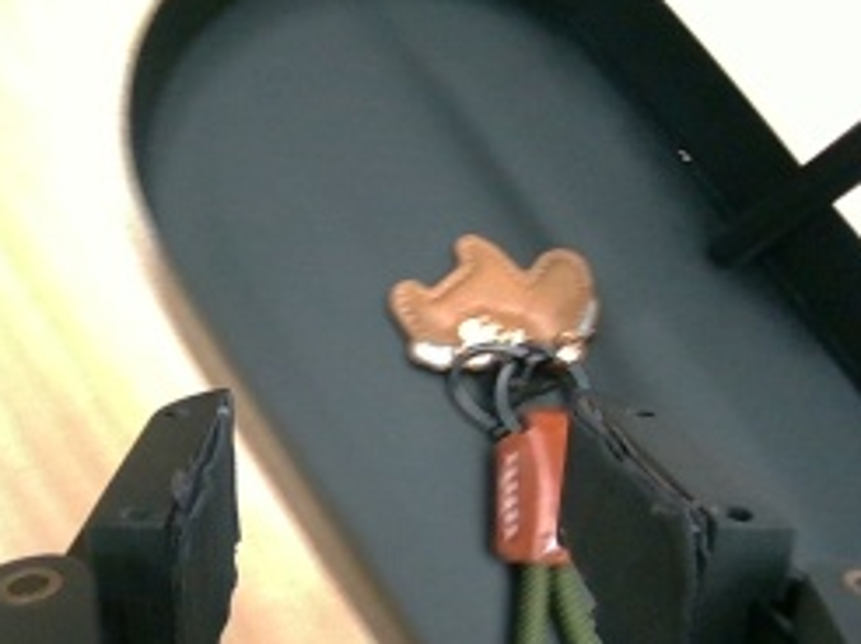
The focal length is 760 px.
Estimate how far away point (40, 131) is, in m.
0.221
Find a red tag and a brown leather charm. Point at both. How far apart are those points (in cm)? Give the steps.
Red tag: at (533, 449), depth ≈ 20.2 cm
Brown leather charm: at (498, 302), depth ≈ 21.6 cm
Offset in the image plane ≈ 4.1 cm
Depth offset = 21.6 − 20.2 = 1.4 cm
Total distance = √(offset in the image plane² + depth offset²) = √(4.1² + 1.4²) = 4.3 cm
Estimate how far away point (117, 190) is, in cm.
21.9
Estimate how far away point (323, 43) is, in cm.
23.4
